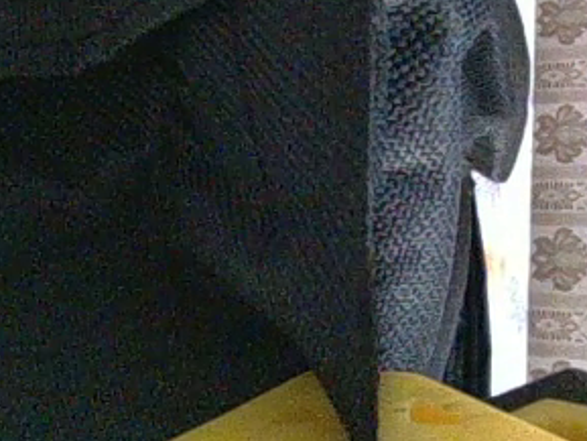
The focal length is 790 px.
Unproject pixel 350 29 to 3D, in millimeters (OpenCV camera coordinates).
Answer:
(5, -18, 74)

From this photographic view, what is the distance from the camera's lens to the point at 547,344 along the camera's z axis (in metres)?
0.849

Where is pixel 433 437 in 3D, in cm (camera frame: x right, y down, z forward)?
(1.3, 2.0, 7.6)

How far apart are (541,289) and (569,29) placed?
303mm

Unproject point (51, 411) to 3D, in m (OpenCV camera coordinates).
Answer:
(-0.037, 0.029, 0.129)

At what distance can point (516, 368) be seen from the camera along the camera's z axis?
0.767 m

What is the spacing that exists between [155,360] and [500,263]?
0.637 metres

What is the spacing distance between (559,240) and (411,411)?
825 millimetres

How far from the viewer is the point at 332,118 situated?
0.078m

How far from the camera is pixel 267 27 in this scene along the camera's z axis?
0.081 metres

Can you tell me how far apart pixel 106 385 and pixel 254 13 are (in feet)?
0.225

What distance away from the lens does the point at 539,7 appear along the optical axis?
0.909m

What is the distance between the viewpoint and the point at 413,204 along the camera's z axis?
0.092 metres

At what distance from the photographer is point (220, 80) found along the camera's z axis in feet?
0.291

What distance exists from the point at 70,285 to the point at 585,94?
84.1 centimetres

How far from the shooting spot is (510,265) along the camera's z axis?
75.0 centimetres

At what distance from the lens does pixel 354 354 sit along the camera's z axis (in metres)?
0.077
